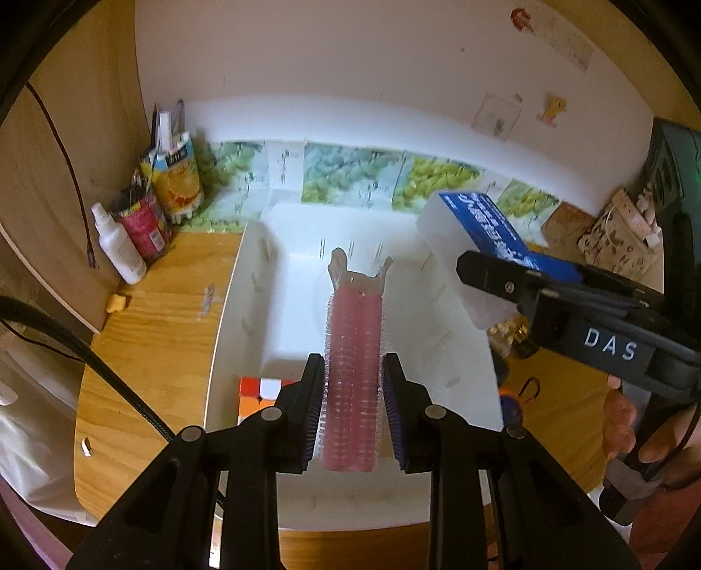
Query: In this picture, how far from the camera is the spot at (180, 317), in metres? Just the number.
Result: 0.290
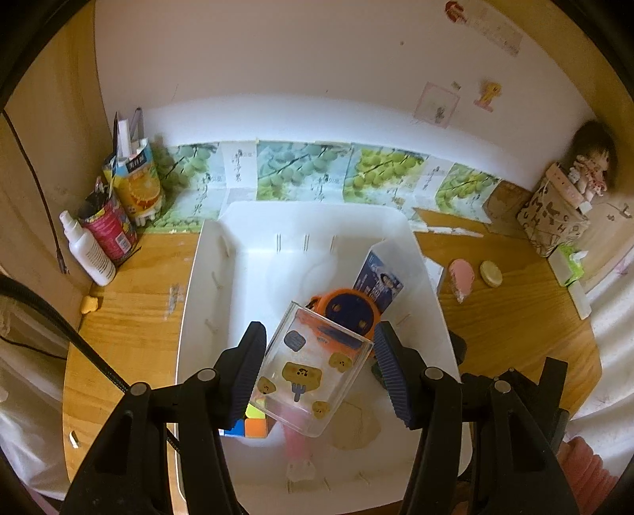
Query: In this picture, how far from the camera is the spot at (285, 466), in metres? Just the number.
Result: 0.184
